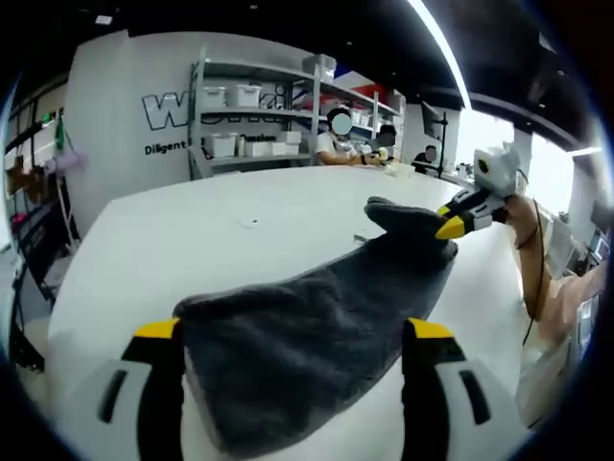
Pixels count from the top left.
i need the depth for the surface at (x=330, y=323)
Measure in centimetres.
~19.4 cm
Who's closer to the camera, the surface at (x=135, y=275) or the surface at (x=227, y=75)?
the surface at (x=135, y=275)
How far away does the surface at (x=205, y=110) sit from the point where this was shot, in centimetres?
~152.7 cm
